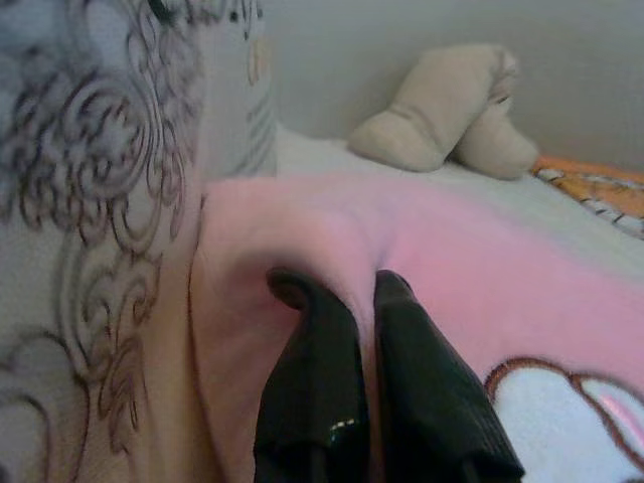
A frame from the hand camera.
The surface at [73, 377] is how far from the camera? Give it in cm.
10.9 cm.

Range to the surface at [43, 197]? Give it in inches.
3.8 in.

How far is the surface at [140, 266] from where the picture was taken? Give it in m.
0.131 m.

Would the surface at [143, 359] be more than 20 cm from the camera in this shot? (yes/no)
No.

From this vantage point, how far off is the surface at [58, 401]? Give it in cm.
10.5 cm.

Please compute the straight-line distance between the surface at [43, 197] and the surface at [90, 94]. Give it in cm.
2.9 cm.

